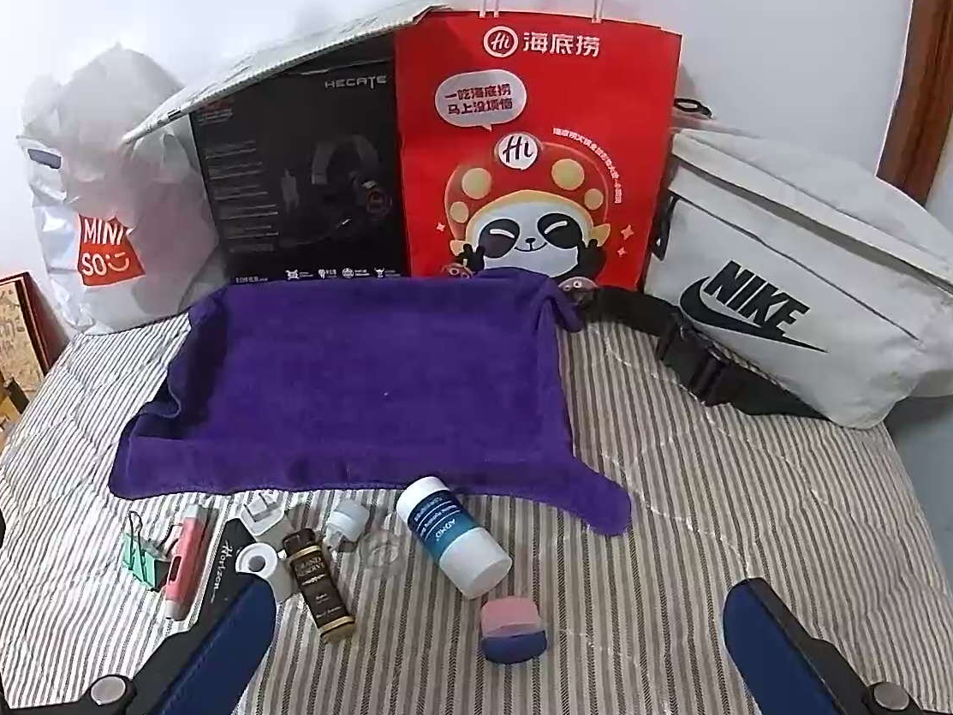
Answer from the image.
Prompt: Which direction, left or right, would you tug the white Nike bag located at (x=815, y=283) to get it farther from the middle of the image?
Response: right

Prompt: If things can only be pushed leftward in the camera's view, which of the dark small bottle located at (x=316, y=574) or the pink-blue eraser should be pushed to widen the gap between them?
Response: the dark small bottle

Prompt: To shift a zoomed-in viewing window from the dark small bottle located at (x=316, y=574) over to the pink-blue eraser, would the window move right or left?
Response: right

